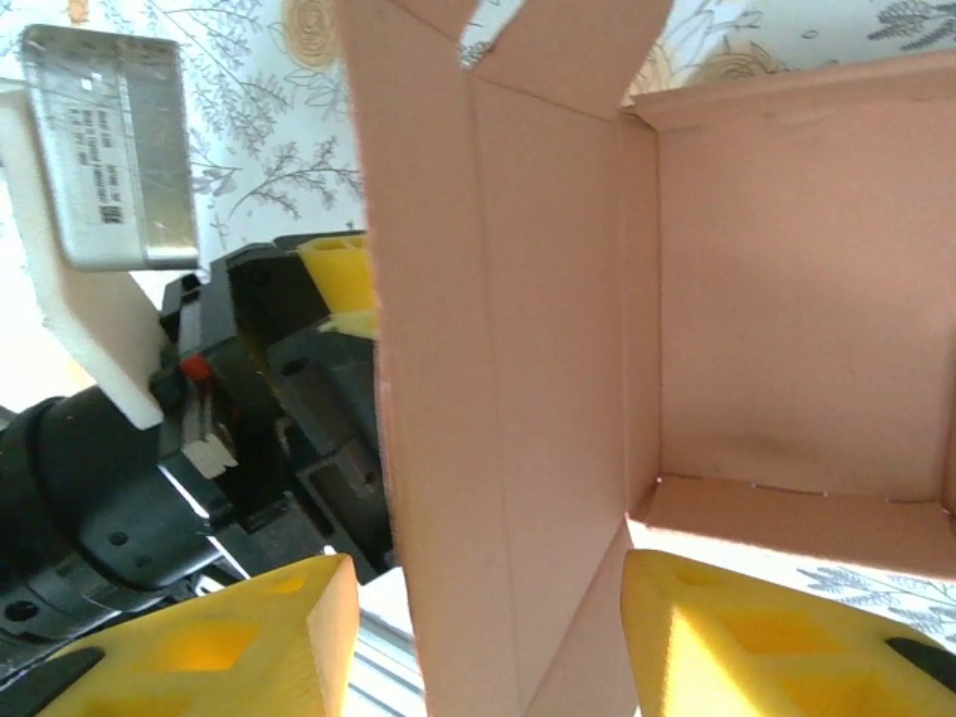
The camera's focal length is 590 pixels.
What is the distance that the fingertips are from the box located at (668, 314)?
[1] 40.9 cm [2] 26.1 cm [3] 16.6 cm
Answer: 3
